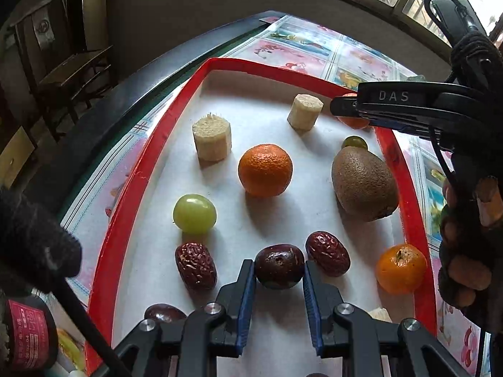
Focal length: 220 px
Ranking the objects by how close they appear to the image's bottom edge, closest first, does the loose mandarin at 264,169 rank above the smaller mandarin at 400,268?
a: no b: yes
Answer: a
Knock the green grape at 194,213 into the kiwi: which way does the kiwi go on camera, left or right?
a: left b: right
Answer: b
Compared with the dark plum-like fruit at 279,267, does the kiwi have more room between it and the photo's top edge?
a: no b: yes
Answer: a
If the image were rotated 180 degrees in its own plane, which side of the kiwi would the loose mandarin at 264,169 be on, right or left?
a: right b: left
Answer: a
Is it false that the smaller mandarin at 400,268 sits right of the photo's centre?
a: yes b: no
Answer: b
